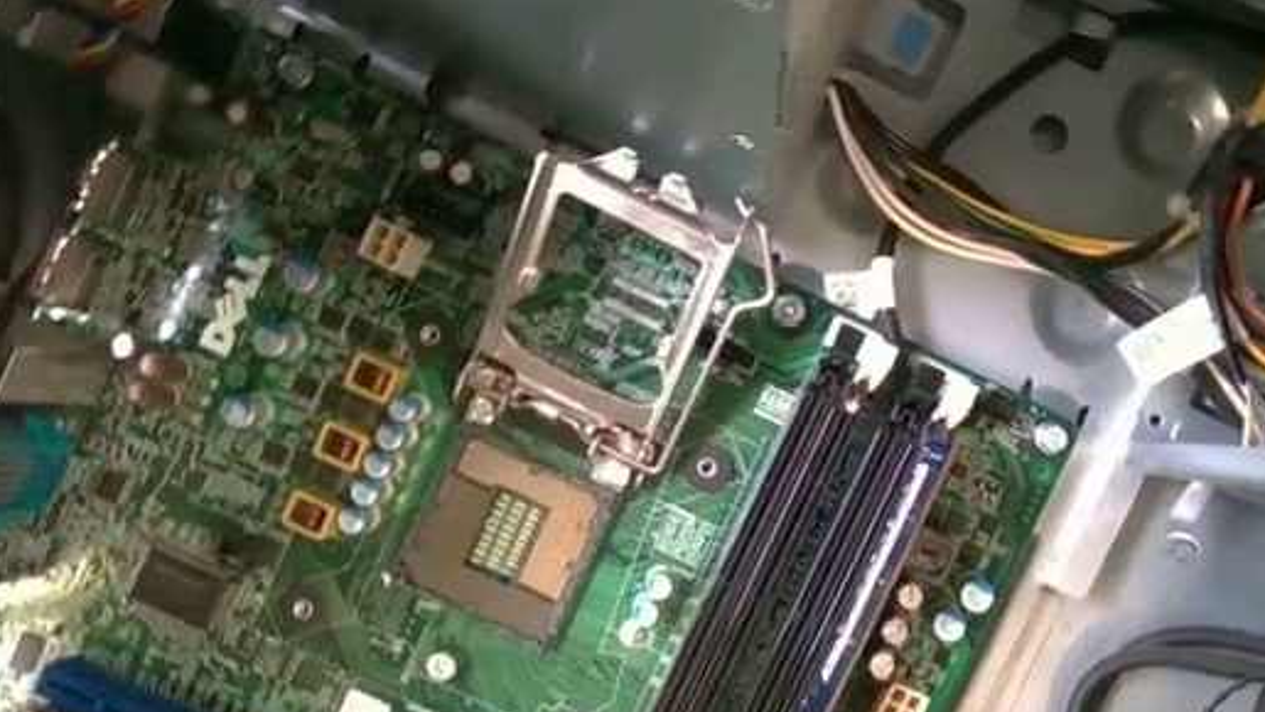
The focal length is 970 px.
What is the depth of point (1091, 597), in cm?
25.9
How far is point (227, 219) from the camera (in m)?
0.231
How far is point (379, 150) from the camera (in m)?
0.231
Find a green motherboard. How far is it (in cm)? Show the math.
Position in the image: (411, 592)
Opposite edges: (75, 412), (665, 687)
Span in the image = sqrt((665 - 75)**2 + (687 - 412)**2) = 651 px
Real span ~ 15.8 cm
Depth = focal length * real span / span in the image = 970 * 15.8 / 651 = 23.5 cm
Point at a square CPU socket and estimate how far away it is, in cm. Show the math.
Position in the image: (509, 531)
Opposite edges: (430, 502), (581, 572)
Span in the image = sqrt((581 - 430)**2 + (572 - 502)**2) = 166 px
Real span ~ 4.0 cm
Depth = focal length * real span / span in the image = 970 * 4.0 / 166 = 23.4 cm
